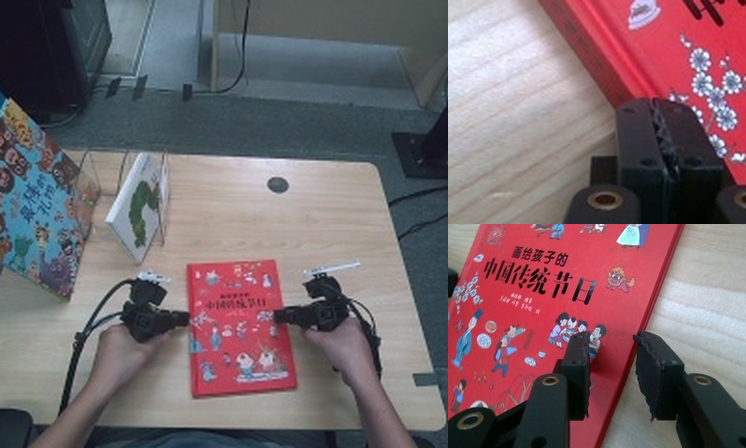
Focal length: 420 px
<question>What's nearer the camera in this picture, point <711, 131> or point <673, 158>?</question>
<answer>point <673, 158></answer>
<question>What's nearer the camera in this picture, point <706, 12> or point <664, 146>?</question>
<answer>point <664, 146></answer>
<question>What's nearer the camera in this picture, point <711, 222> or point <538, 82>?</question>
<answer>point <711, 222></answer>
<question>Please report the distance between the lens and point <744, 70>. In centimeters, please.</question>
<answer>12.3</answer>
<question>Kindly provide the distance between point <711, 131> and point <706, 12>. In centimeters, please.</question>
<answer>3.9</answer>
